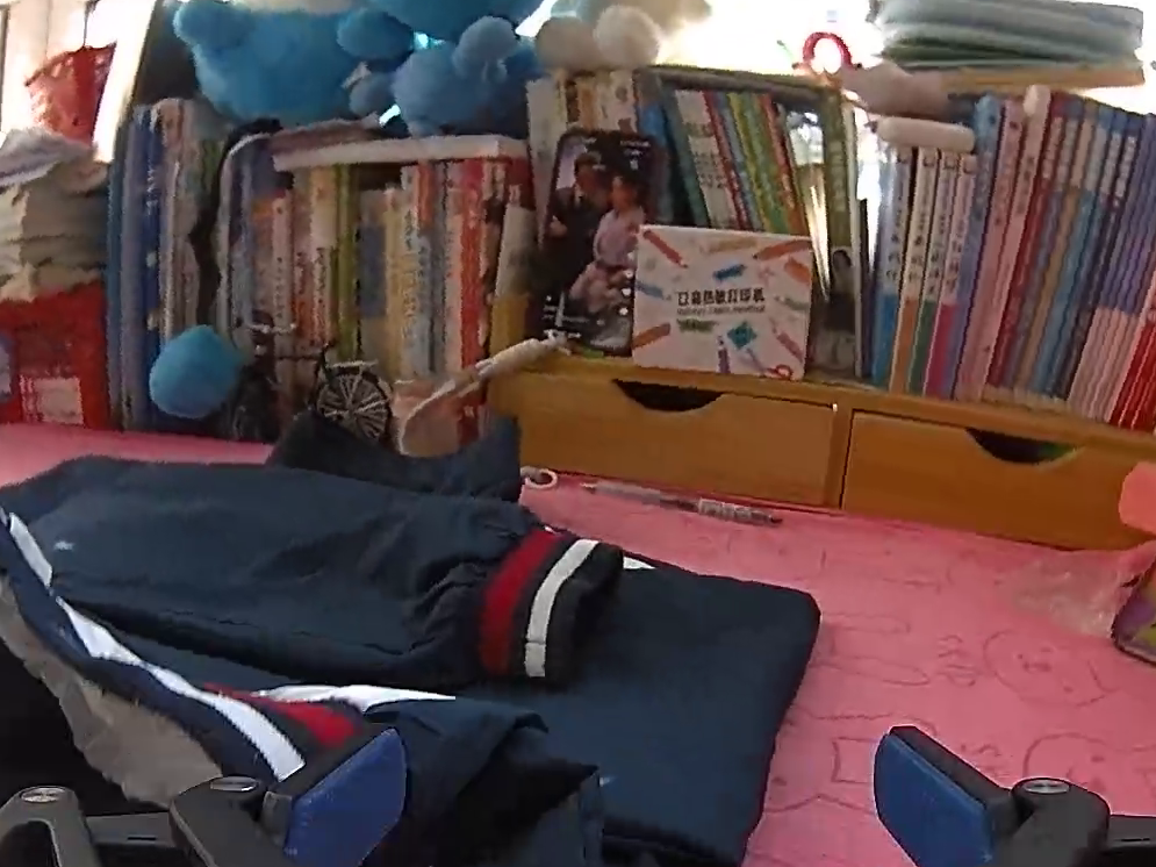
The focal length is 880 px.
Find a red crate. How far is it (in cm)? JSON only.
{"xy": [31, 358], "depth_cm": 66.3}
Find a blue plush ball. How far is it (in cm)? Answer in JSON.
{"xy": [200, 368], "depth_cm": 62.1}
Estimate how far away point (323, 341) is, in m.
0.660
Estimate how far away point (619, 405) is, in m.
0.592
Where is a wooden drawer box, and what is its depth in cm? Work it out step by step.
Location: (587, 421)
Endpoints: (492, 406), (835, 459)
Size in pixels = sqrt((835 - 492)^2 + (459 - 406)^2) = 347 px
Physical size: about 24.0 cm
Depth = focal length * physical size / size in pixels = 880 * 24.0 / 347 = 60.9 cm
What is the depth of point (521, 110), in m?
0.626
